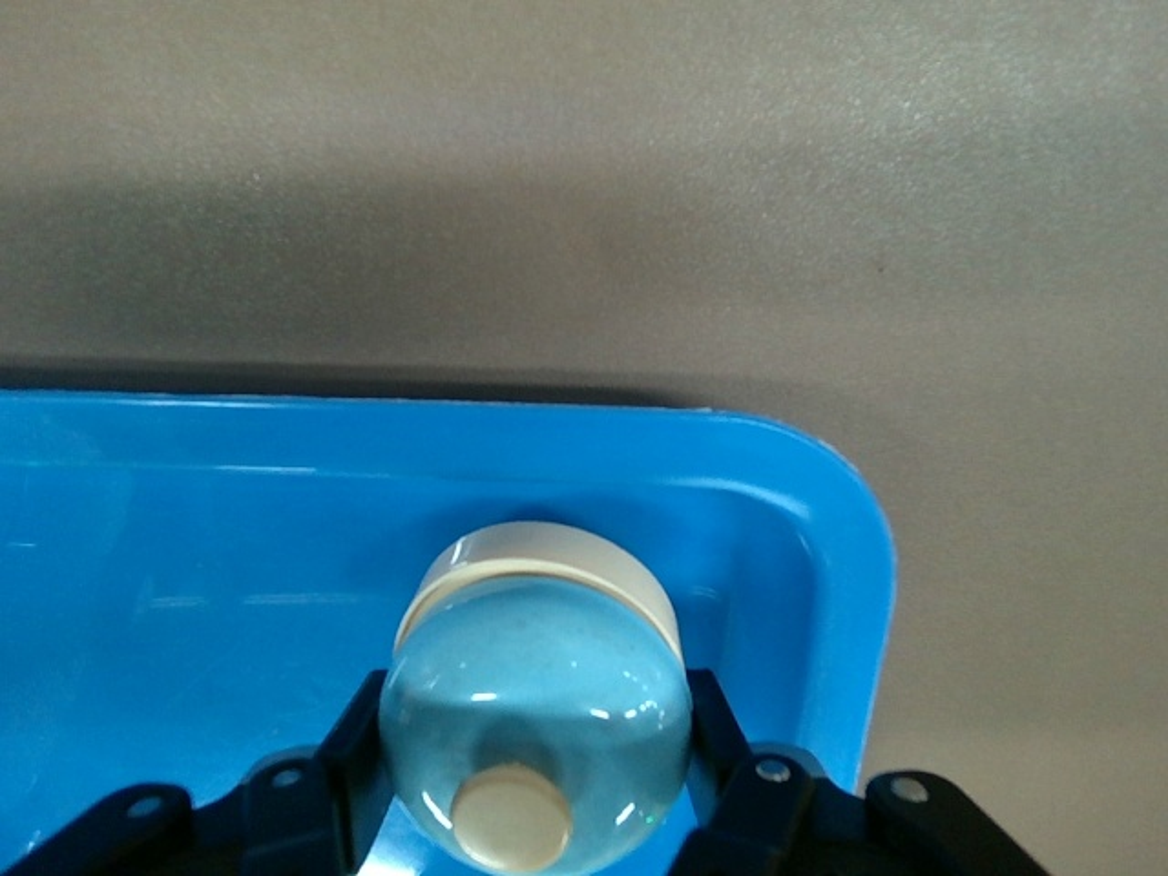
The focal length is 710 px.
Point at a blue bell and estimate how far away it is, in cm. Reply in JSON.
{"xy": [537, 719], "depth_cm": 11.2}
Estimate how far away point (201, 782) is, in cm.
18.5
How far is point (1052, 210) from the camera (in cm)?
13.8
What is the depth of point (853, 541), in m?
0.13
